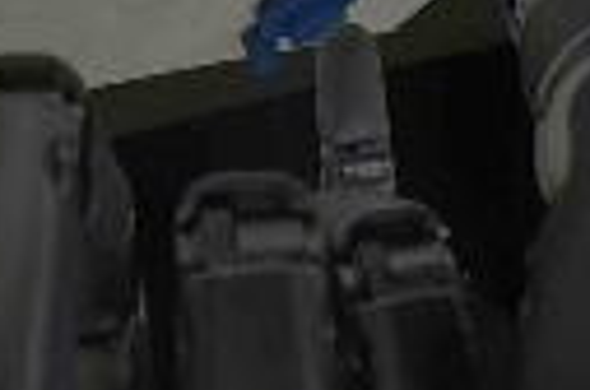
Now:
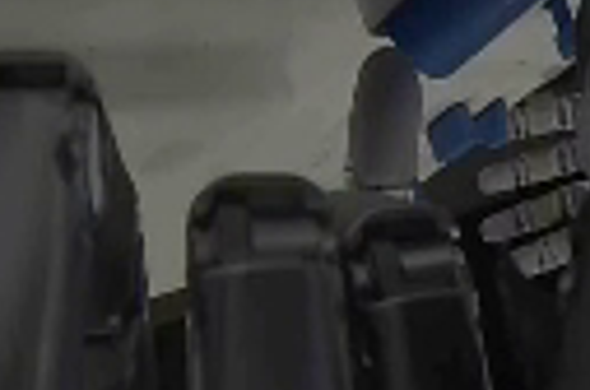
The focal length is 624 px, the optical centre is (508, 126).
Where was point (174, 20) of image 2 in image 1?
out of view
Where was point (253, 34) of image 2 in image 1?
out of view
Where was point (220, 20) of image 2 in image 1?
out of view
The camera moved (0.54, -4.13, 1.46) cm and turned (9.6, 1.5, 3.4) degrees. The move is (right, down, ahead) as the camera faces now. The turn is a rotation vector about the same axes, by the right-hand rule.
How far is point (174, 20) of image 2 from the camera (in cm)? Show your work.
Match in image 1: out of view, so can't triangulate
Estimated depth ≈ 13.5 cm
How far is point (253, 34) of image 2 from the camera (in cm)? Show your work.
Match in image 1: out of view, so can't triangulate
Estimated depth ≈ 16.0 cm
